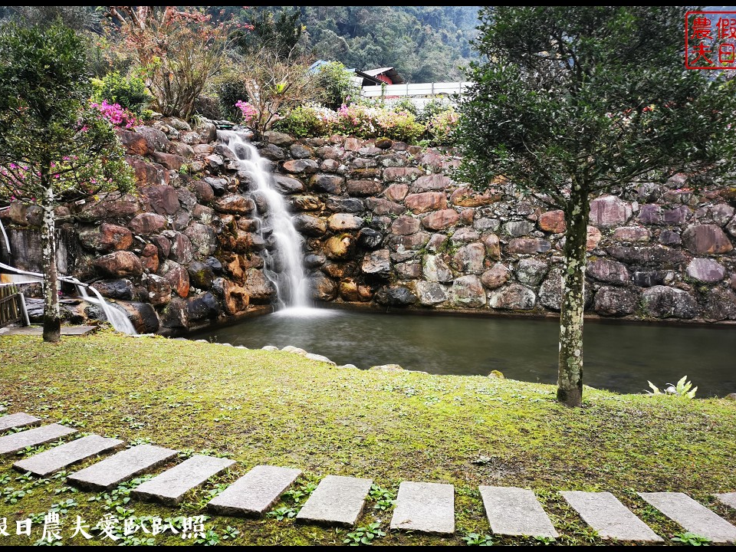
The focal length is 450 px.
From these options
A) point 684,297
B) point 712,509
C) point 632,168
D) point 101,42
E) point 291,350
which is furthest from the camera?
point 101,42

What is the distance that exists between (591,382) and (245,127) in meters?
12.4

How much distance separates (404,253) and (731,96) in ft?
28.1

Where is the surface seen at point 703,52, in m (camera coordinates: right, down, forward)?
(2.75, -1.83, 3.75)

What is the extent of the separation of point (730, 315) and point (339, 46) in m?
26.6

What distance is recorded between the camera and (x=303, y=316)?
35.6 feet

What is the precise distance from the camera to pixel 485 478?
2904 millimetres

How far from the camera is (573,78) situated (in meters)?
4.12

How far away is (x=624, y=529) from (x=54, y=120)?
267 inches

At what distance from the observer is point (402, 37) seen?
32.3m

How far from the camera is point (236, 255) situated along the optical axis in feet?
34.9

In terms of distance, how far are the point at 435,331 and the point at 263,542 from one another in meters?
7.83

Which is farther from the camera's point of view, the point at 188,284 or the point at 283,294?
the point at 283,294

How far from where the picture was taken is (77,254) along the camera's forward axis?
316 inches

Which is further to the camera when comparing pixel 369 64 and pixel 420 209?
pixel 369 64

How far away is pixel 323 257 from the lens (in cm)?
1203

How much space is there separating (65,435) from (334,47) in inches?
1160

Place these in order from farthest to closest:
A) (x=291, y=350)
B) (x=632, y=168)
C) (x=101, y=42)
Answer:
(x=101, y=42) → (x=291, y=350) → (x=632, y=168)

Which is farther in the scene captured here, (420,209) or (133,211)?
(420,209)

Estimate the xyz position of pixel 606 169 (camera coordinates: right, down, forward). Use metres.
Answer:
(2.05, -0.91, 3.91)

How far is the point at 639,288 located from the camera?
10758 mm

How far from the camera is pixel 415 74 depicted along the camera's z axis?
31.8 metres

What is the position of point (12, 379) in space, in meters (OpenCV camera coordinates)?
(-3.57, 1.04, 4.50)
